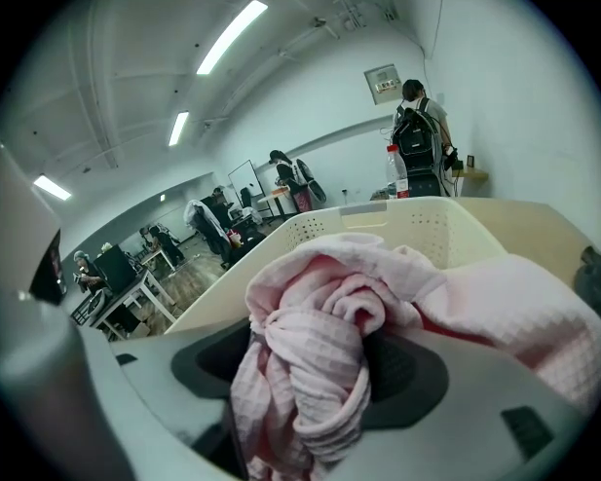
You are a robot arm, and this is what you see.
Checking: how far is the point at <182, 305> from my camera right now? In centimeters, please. around 180.7 centimeters
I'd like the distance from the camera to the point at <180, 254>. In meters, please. around 3.834 meters
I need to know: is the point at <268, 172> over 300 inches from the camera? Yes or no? no
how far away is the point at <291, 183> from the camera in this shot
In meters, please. around 2.418 meters
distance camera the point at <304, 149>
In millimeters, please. around 2683 millimeters
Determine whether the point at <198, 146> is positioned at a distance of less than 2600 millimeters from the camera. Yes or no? no
